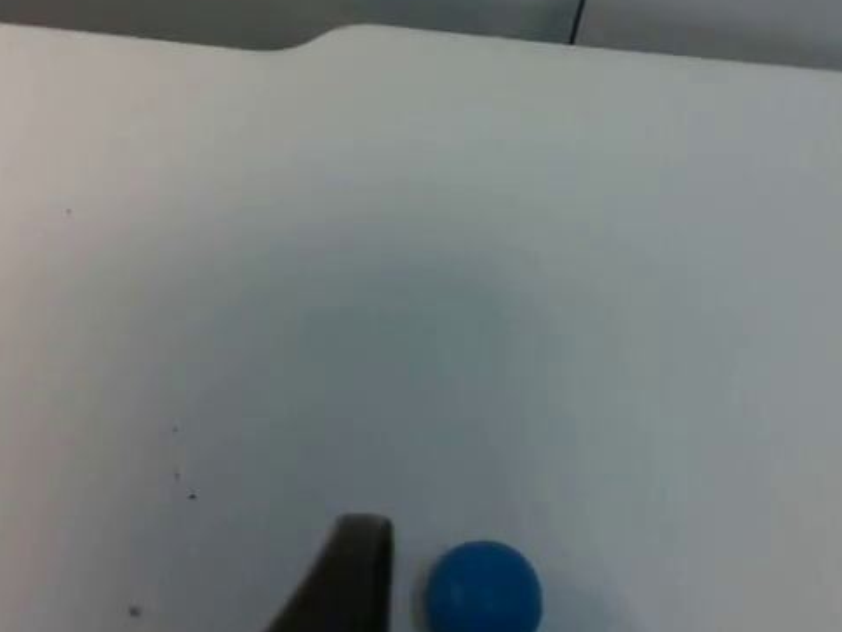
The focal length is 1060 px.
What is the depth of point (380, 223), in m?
0.519
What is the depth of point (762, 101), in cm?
58.9
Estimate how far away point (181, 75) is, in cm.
56.2
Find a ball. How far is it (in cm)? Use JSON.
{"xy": [481, 598], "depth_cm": 38.2}
